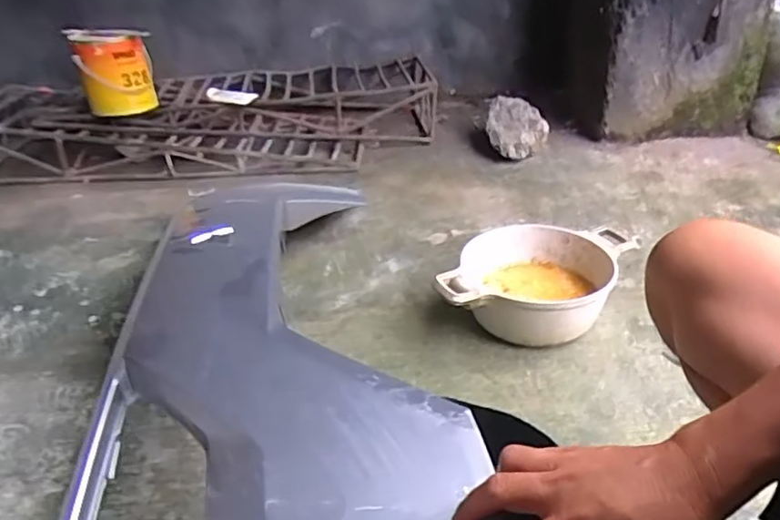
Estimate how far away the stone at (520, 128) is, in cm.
165.6
